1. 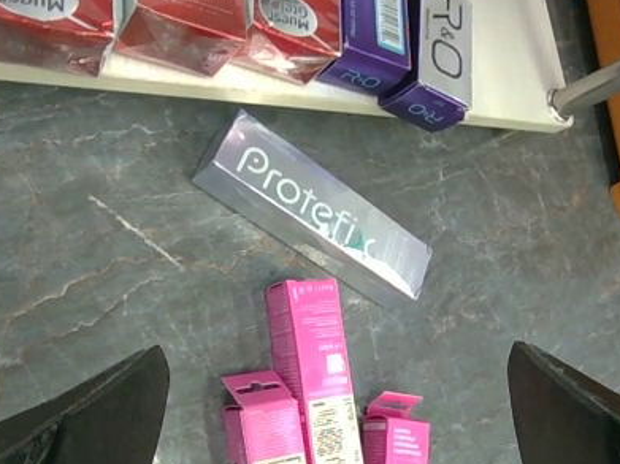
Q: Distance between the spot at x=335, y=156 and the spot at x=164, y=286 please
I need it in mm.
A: 169 mm
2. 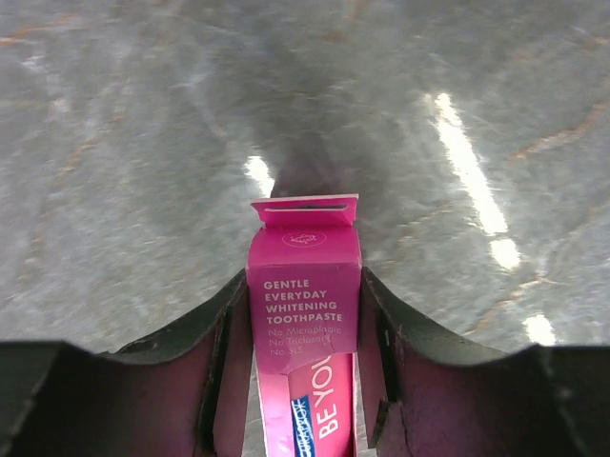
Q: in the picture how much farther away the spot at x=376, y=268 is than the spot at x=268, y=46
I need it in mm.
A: 24 mm
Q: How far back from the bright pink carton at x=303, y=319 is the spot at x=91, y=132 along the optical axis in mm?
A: 25 mm
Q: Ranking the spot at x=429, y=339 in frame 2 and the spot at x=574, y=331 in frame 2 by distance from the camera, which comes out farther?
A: the spot at x=574, y=331 in frame 2
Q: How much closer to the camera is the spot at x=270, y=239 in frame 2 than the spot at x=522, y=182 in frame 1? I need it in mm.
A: 462 mm
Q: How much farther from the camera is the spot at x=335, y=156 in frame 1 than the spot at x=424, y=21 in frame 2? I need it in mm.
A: 349 mm
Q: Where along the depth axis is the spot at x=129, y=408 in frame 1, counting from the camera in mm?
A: 123 mm
